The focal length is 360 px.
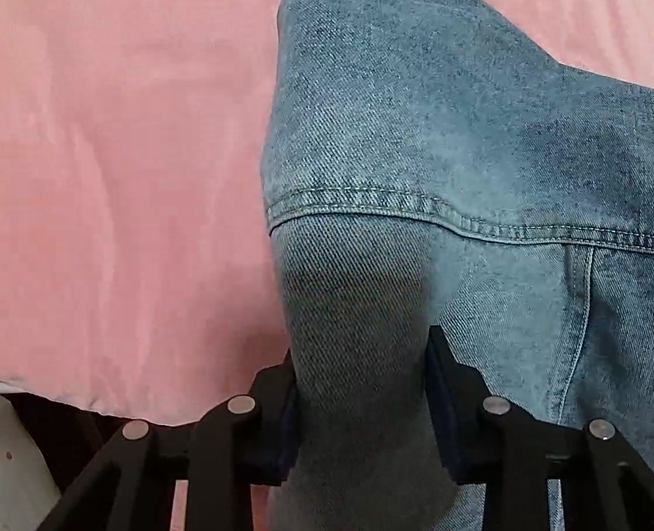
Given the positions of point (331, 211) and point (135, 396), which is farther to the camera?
point (135, 396)

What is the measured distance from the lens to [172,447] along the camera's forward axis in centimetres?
7.8

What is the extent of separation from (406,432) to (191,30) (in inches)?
12.28

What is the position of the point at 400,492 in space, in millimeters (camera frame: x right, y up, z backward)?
(24, -83, -111)

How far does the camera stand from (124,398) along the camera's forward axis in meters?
0.279

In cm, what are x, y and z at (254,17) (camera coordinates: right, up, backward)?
(-6.4, 19.8, -23.7)

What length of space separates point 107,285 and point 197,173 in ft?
0.399

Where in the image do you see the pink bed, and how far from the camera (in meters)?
[102, 115], 0.244 meters

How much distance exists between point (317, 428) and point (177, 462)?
4.6 cm

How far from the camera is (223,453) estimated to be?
7.1 cm

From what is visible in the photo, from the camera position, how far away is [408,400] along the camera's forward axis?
0.371 ft

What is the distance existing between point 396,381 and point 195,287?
0.197 meters

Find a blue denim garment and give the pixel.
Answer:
(482,115)

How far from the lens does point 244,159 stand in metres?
0.252

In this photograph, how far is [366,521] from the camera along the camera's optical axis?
0.350 ft

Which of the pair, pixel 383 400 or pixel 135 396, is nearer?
pixel 383 400

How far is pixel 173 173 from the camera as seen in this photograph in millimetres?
252

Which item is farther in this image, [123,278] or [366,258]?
[123,278]

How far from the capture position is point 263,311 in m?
0.267
